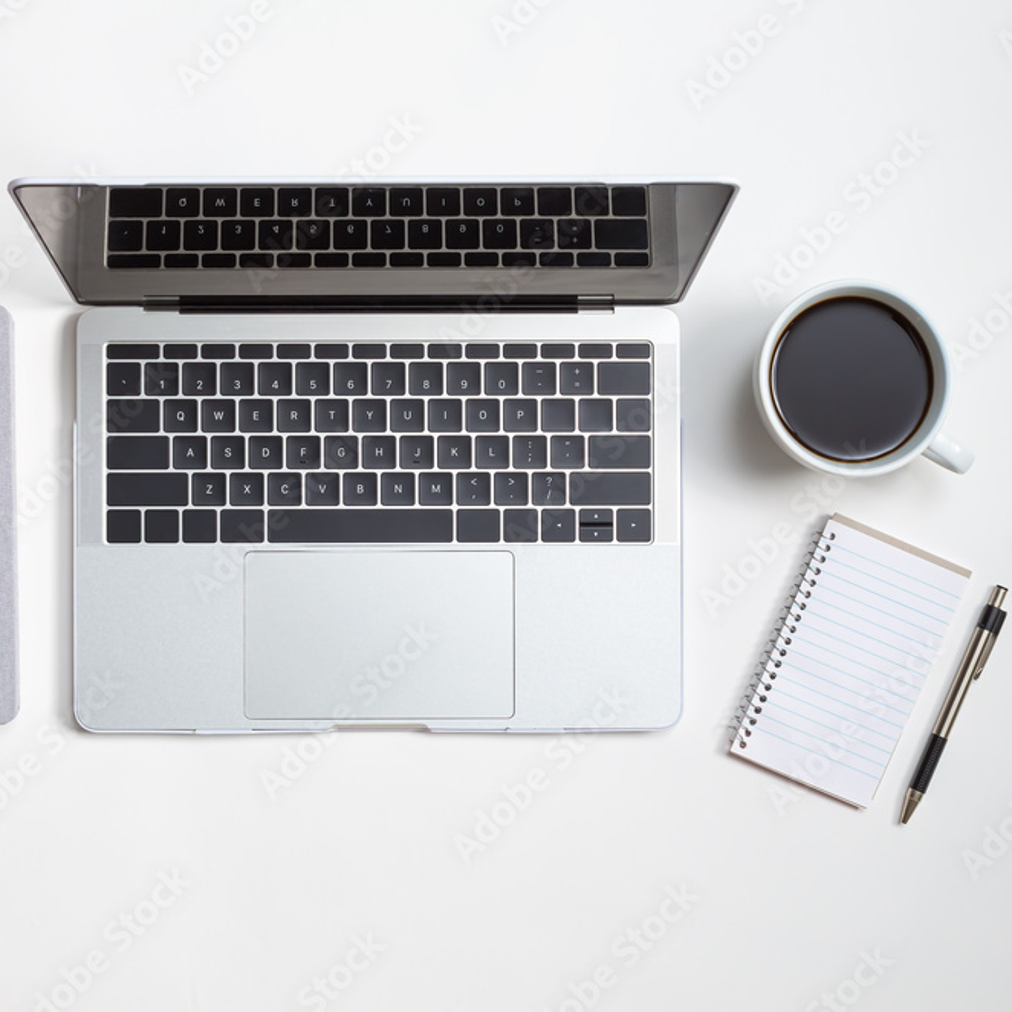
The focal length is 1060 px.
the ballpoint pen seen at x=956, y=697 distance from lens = 548 millimetres
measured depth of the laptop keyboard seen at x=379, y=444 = 529 millimetres
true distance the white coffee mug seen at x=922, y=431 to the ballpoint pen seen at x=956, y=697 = 146 millimetres
